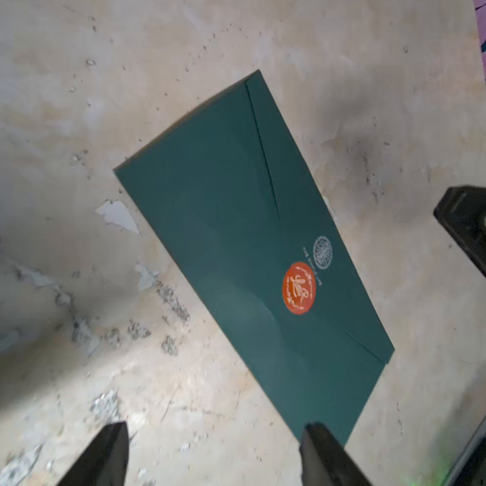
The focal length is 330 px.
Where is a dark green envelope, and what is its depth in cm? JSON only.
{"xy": [220, 185], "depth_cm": 18.1}
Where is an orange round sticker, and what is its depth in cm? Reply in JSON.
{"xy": [299, 286], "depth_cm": 21.0}
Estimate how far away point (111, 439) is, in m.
0.081
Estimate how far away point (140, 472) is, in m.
0.152
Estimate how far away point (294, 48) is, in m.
0.218
